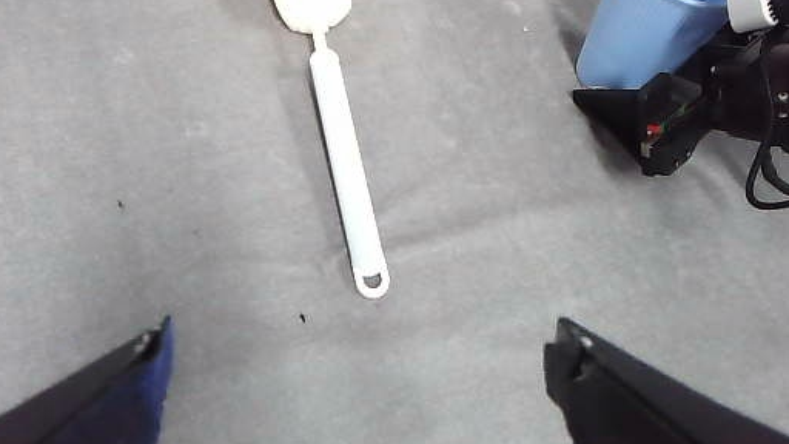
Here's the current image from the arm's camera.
### Seen from the wrist camera, if the arm fetches the cup and brings it back to the gripper's starting point, is the trip back a move to the left?
yes

### From the camera's view, to sweep the cup away from the gripper, do you sweep to the left?
no

### Trimming the picture strip by strip from its top, does the handle survive longer than the cup?
yes

